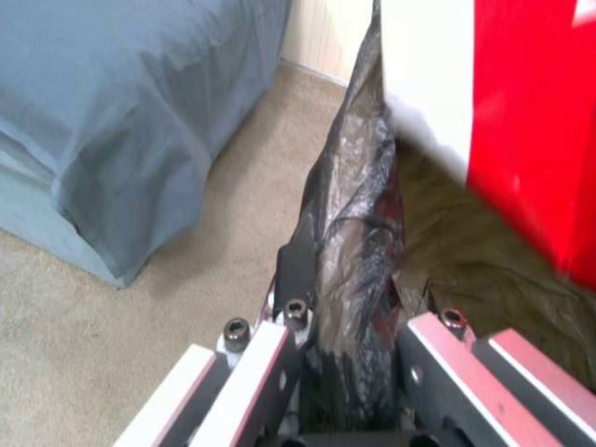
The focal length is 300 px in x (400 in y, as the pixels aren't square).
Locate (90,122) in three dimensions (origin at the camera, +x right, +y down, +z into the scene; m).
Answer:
(-0.191, -0.074, 0.281)

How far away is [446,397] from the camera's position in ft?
0.250

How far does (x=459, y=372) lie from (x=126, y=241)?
1.219 feet

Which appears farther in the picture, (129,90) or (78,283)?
(78,283)

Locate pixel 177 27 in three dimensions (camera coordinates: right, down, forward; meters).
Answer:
(-0.148, -0.189, 0.378)

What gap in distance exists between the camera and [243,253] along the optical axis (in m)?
0.567

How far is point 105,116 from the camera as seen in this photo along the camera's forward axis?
0.951 feet

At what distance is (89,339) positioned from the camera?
1.428ft

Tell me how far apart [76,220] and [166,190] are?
10.0cm

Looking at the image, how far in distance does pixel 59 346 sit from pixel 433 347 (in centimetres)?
51.0

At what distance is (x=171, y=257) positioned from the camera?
1.744 feet

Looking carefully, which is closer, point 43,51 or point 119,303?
point 43,51

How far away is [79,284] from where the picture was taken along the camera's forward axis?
0.477 meters

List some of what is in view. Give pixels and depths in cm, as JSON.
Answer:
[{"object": "bunched bag liner", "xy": [354, 210], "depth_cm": 10.9}]

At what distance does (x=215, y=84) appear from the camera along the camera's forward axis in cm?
45.3

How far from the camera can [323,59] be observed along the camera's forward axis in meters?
0.945

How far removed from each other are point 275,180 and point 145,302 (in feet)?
1.074

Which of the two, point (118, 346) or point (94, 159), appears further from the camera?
point (118, 346)
